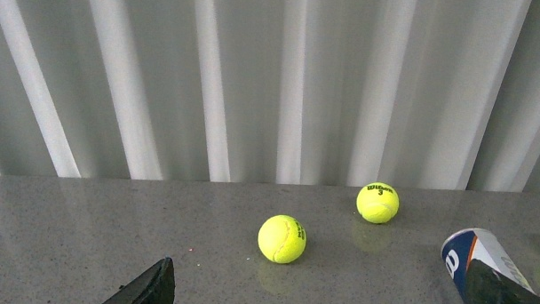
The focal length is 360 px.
<question>In the camera's view, shifting the gripper which way, left or right, would widen the sideways gap to the can at pixel (466,244)?</question>
<answer>Left</answer>
<question>Pushing the can at pixel (466,244) from its right side in the image, would it travel toward the edge or the middle of the photo?</question>
<answer>The middle</answer>
